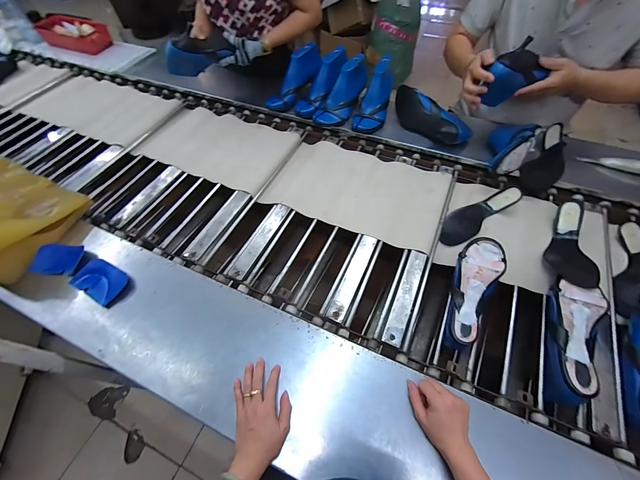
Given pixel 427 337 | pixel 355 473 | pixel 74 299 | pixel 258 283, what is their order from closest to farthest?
pixel 355 473
pixel 74 299
pixel 427 337
pixel 258 283

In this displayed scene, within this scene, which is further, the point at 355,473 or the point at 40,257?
the point at 40,257

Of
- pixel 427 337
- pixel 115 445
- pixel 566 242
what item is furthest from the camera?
pixel 115 445

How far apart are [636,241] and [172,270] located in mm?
1128

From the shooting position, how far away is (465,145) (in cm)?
91.3

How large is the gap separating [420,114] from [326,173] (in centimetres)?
36.1

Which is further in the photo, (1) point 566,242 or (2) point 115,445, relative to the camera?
(2) point 115,445

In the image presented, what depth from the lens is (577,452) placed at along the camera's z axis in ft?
1.551

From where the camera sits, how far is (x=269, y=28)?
996 mm

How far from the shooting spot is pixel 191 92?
1156mm

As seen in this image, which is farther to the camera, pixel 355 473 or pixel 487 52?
pixel 487 52

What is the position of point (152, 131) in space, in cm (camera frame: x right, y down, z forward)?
(-62.7, -40.5, 105.1)

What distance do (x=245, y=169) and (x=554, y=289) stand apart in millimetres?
870

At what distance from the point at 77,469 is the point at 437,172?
66.76 inches

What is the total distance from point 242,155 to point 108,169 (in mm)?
452

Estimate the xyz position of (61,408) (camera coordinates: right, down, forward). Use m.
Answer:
(-1.068, 0.696, 1.161)

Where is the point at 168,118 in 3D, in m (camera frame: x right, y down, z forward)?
(-0.588, -0.474, 1.095)

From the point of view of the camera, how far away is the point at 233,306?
24.49 inches

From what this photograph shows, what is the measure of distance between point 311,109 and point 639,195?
99.2 cm

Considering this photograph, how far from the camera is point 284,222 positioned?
786mm

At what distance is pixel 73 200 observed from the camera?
765mm

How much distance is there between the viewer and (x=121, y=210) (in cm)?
83.2

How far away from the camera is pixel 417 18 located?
2.033 m
